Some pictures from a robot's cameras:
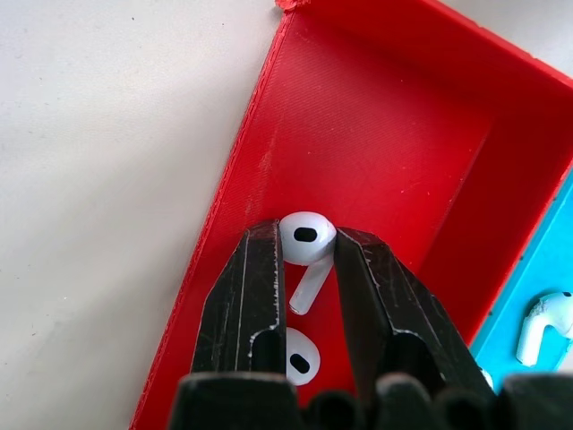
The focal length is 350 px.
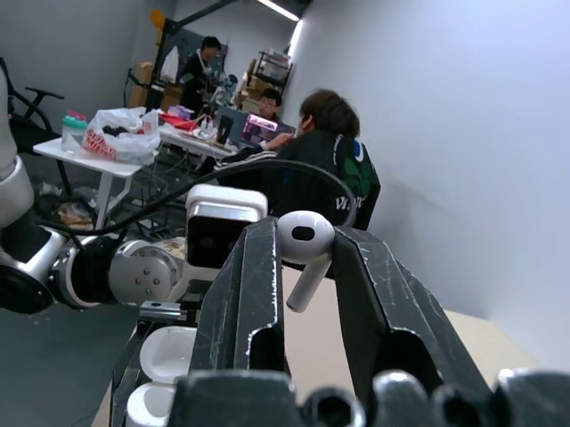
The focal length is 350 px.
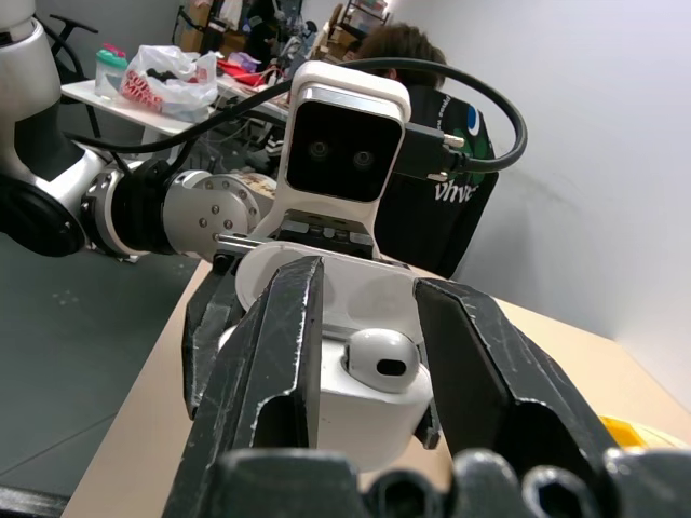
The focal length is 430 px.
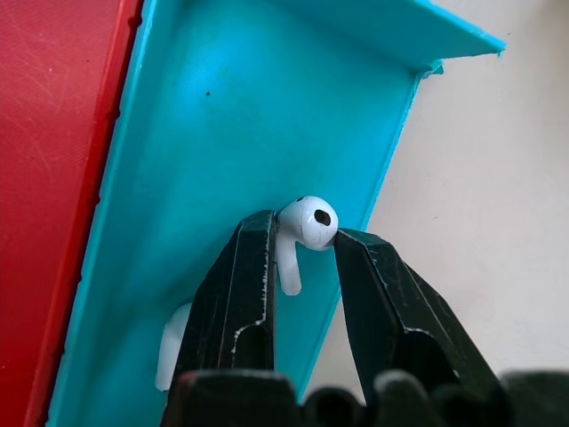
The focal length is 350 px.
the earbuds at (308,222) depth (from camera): 9.1 centimetres
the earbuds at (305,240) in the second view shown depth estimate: 10.1 centimetres
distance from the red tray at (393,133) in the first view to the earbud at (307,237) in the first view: 3.9 centimetres
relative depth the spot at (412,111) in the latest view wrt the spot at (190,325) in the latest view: 4.8 centimetres
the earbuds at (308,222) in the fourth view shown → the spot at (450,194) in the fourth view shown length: 6.1 centimetres
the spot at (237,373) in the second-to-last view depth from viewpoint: 6.1 centimetres
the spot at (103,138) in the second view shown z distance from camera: 134.4 centimetres
